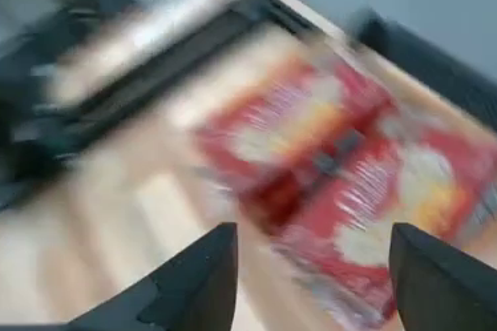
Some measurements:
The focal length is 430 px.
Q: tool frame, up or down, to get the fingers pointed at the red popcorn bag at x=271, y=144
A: Down.
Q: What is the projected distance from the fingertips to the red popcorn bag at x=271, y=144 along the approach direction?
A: 11.0 in.
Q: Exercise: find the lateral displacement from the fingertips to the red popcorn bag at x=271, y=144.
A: Left: 0.5 in.
